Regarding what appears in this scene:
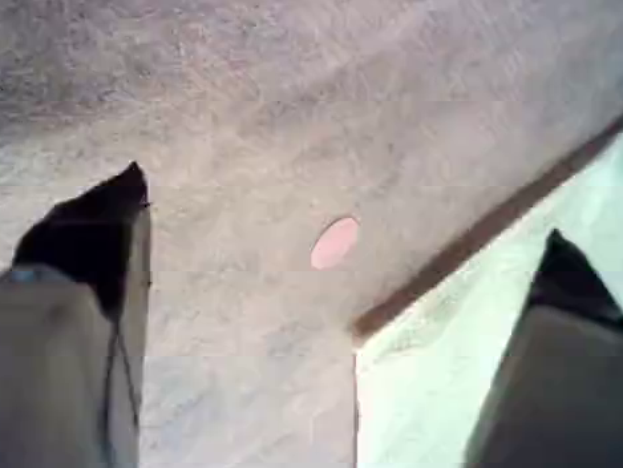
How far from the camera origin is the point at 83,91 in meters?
0.08

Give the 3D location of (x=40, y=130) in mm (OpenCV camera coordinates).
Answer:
(-30, -12, 77)

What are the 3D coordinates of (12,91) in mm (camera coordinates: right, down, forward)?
(-31, -15, 71)

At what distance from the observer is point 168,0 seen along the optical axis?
0.08 metres

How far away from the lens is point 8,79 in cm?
7.1

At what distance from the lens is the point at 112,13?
0.07 m

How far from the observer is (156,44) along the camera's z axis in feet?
0.26

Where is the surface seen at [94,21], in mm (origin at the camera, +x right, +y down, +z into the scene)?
(-23, -23, 73)

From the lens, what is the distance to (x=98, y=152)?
83 mm

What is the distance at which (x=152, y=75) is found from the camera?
0.08 m

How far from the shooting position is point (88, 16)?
7.2 centimetres

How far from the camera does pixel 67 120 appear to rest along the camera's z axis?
0.08m
